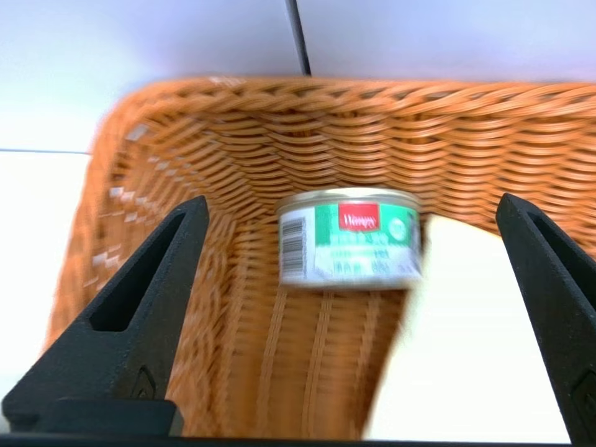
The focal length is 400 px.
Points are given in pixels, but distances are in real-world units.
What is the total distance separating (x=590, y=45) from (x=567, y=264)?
0.09 metres

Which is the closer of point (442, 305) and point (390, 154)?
point (390, 154)

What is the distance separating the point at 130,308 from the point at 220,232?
13.2 centimetres

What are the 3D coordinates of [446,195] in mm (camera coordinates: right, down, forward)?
(72, -13, 191)

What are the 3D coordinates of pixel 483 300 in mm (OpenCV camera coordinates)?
(92, 38, 195)

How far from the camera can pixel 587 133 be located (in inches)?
5.82

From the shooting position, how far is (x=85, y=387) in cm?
6.4

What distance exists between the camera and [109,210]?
0.521ft

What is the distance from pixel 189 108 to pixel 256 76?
0.103ft

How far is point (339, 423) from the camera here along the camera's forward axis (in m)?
0.20

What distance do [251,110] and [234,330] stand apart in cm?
11.9

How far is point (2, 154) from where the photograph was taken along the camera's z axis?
0.28 meters

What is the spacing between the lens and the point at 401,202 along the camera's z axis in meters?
0.19

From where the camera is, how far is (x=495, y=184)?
0.18 m

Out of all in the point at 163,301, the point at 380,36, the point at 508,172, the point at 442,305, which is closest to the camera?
the point at 163,301

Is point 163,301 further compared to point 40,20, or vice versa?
point 40,20

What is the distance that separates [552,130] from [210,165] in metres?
0.14

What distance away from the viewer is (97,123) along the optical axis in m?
0.23

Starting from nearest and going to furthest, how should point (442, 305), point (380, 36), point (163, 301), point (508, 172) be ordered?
point (163, 301) → point (380, 36) → point (508, 172) → point (442, 305)

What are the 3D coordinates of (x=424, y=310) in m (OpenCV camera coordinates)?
(0.063, 0.043, 0.198)

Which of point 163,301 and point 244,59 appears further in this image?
point 244,59

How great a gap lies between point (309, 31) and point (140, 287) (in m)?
0.11

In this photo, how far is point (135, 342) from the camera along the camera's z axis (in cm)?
7.3
